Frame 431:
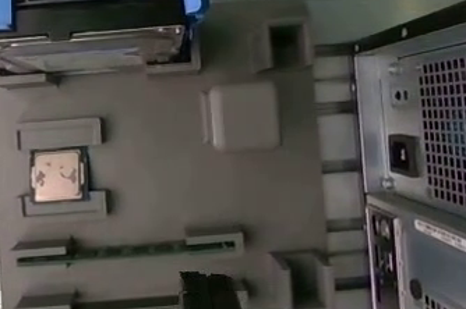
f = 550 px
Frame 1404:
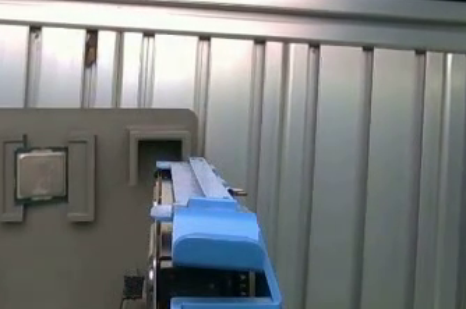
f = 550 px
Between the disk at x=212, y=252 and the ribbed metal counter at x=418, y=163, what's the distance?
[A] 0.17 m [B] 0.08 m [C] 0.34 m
[C] 0.34 m
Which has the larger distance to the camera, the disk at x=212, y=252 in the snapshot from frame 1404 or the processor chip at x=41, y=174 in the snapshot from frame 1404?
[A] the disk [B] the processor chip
[B] the processor chip
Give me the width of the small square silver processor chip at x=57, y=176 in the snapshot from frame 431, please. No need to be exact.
0.04 m
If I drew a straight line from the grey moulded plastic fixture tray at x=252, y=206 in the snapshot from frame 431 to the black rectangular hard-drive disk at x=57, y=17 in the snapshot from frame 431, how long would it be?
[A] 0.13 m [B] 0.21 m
[B] 0.21 m
